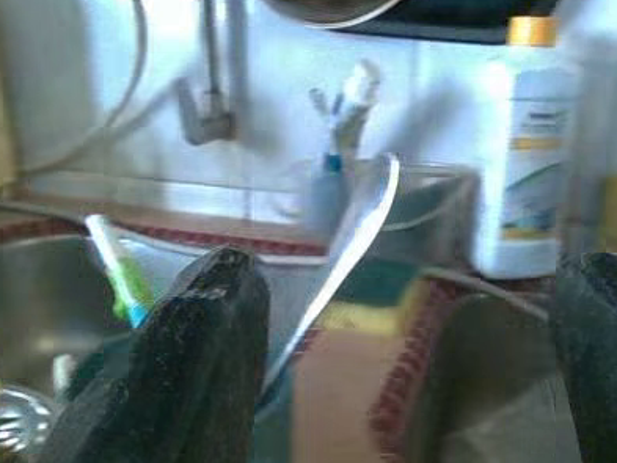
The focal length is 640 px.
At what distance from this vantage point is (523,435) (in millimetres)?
478

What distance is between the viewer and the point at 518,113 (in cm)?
51.6

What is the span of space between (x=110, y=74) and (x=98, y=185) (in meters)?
0.142

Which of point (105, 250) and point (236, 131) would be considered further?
point (236, 131)

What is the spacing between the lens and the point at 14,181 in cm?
83.3

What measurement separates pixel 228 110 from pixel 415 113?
0.685ft

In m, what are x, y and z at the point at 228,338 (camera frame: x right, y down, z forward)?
(-0.009, 0.013, 0.075)

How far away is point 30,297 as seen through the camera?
72.3 centimetres

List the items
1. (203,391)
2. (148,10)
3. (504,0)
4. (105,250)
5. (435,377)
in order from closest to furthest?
(203,391), (105,250), (435,377), (504,0), (148,10)

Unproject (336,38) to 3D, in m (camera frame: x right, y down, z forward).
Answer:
(0.030, -0.199, 0.655)

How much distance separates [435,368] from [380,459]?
0.174 metres

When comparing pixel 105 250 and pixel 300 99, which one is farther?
pixel 300 99

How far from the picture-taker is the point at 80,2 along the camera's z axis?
750mm

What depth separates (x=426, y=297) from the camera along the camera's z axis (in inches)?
20.55

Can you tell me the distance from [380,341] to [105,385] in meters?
0.402

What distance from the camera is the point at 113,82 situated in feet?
2.508

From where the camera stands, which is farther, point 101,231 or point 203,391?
point 101,231

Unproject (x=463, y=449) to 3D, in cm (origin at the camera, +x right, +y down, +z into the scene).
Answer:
(11.9, 16.6, 46.8)

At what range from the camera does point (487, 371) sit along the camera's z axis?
566mm

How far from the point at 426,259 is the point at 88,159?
18.36 inches

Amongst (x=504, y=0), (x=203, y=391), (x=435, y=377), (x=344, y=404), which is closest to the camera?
(x=203, y=391)

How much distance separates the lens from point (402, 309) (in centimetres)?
47.1

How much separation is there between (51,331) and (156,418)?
2.427ft
